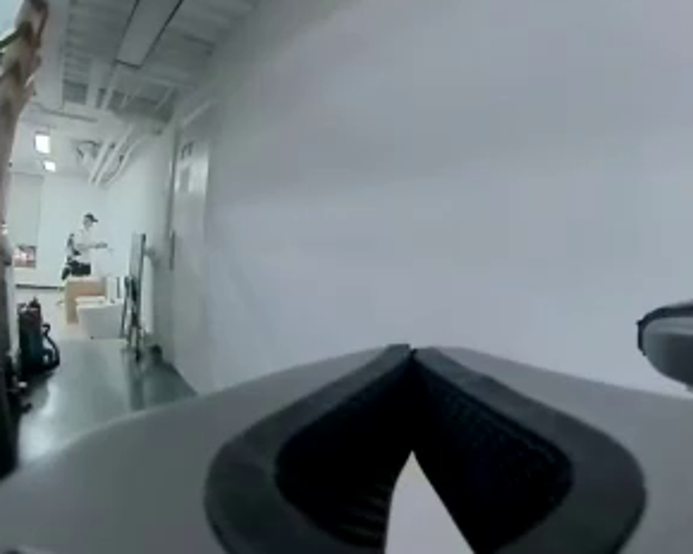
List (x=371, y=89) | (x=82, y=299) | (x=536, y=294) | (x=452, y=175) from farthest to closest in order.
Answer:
1. (x=82, y=299)
2. (x=371, y=89)
3. (x=452, y=175)
4. (x=536, y=294)

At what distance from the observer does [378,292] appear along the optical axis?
47.39 inches

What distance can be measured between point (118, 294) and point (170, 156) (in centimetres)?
219.9

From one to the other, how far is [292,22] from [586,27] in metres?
1.56

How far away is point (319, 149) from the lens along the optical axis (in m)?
1.43

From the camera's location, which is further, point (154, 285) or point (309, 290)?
point (154, 285)

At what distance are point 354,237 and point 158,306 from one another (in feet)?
9.53

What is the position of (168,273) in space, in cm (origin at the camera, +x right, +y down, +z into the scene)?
(-159.7, 1.7, 320.1)

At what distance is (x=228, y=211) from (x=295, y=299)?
888 millimetres

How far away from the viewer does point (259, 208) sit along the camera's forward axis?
6.015ft

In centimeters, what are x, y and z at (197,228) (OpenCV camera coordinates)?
(-110.2, -32.4, 260.2)

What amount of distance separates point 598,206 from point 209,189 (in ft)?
7.75

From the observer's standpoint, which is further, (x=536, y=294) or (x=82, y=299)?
(x=82, y=299)

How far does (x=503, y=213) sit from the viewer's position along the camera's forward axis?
83.8 centimetres

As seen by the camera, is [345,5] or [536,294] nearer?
[536,294]

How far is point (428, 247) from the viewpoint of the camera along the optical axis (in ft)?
3.38

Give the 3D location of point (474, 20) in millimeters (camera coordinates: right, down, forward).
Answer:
(363, -746, 822)

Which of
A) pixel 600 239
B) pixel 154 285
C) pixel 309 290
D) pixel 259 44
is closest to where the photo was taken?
pixel 600 239

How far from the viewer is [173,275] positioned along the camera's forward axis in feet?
10.16

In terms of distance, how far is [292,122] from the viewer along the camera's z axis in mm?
1593

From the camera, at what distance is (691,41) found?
421mm

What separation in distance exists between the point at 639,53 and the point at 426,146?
63.9cm

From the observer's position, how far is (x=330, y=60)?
4.464 ft
